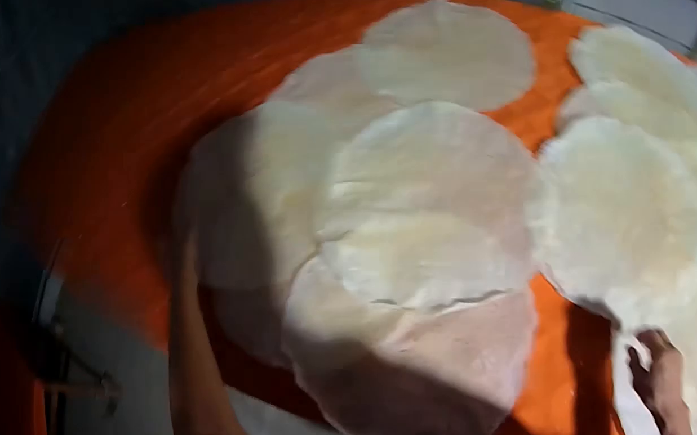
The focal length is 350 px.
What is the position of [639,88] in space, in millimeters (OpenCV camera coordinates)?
(597, -296, 503)

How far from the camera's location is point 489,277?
0.47 m

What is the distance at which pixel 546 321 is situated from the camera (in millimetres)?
421

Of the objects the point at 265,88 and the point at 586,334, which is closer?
the point at 586,334

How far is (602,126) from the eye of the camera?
50.4 centimetres

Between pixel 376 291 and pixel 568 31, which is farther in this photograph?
pixel 568 31

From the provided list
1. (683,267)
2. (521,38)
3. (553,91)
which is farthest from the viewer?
(521,38)

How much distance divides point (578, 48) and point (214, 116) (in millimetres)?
817

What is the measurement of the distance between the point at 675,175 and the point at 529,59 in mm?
384

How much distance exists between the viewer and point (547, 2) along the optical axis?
0.65m

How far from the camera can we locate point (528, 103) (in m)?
0.56

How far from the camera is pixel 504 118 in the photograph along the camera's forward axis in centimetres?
55.2

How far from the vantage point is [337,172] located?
584 millimetres

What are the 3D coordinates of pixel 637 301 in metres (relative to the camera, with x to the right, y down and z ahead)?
(0.442, 0.127, 0.387)

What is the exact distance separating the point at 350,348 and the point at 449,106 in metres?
0.44

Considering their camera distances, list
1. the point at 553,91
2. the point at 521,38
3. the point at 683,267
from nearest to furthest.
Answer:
the point at 683,267
the point at 553,91
the point at 521,38

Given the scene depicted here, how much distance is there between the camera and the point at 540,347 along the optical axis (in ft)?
1.35

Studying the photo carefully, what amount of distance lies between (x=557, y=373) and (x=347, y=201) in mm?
421

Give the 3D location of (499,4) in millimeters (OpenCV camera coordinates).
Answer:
(347, -544, 684)

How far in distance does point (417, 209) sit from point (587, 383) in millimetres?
381

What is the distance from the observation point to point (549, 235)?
470 mm

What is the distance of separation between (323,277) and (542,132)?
1.455ft

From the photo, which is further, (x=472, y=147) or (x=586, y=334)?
(x=472, y=147)
